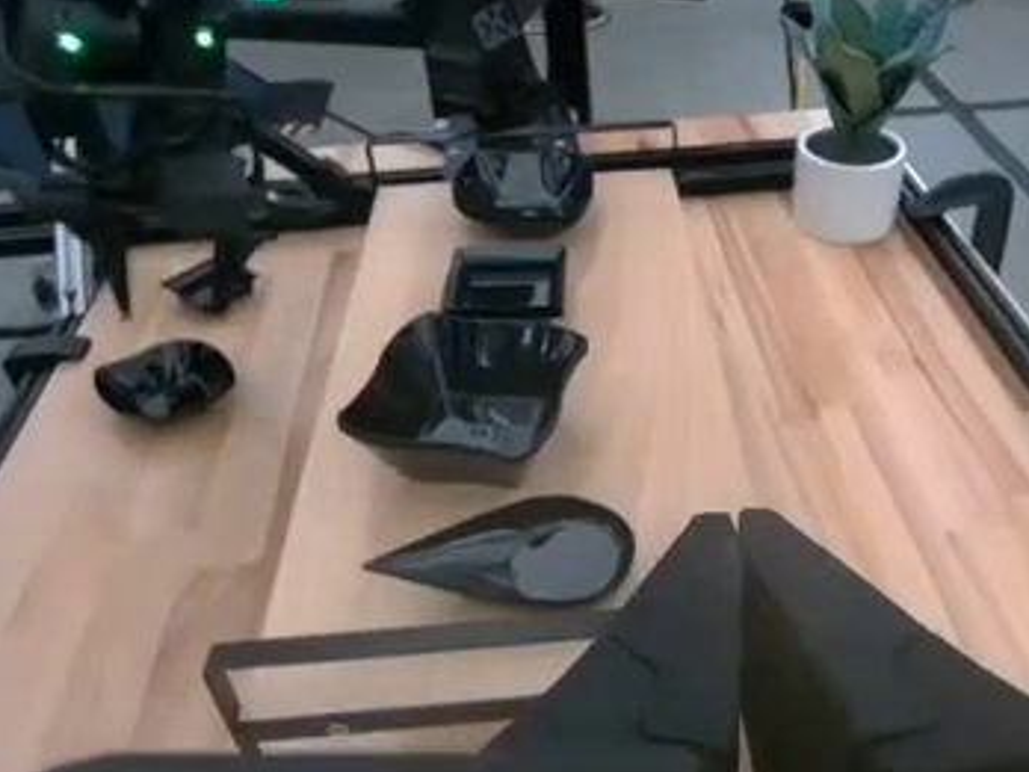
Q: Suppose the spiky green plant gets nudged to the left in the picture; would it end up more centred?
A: yes
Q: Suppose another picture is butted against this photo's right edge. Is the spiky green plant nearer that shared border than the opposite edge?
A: yes
